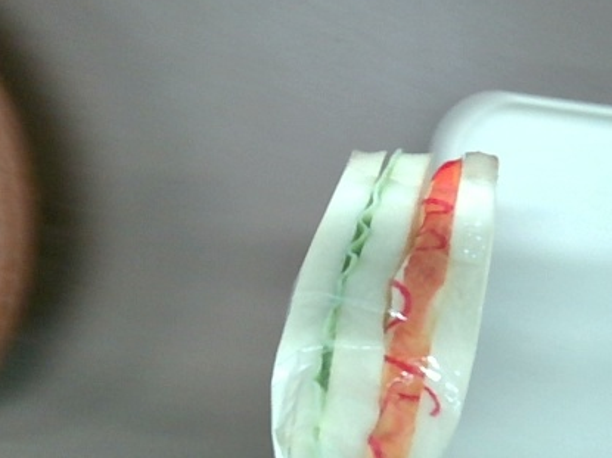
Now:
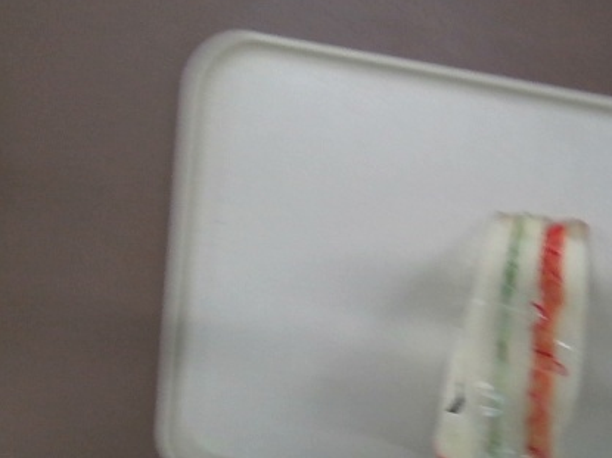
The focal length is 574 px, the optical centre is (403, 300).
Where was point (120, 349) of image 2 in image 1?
hidden
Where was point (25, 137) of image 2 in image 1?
[249, 207]
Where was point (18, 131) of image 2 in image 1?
[241, 201]
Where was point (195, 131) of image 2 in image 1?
hidden
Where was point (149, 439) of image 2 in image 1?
out of view
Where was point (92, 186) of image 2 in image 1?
hidden
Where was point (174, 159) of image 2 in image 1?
hidden
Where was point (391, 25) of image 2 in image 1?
out of view
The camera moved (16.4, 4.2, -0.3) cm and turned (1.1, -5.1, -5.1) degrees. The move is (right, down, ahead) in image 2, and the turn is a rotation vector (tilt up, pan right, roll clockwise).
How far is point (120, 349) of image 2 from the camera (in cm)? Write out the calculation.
In image 1: hidden, so can't triangulate
Depth ≈ 35.0 cm
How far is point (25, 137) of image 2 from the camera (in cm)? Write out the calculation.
In image 1: (249, 207)
Lens distortion: small
Corrected for the turn = (249, 207) rotated by (-1.1, 5.1, 5.1) degrees = (311, 209)
Parallax in x = 311 - 25 = 286 px
Pixels from centre = 311 - 403 = -92 px
Depth = (focal length * move right - pixels from centre * move ahead) / parallax = (574 * 16.4 - (-92) * (-0.3)) / 286 = (9413.6 - 27.6) / 286 = 9386 / 286 = 32.8 cm
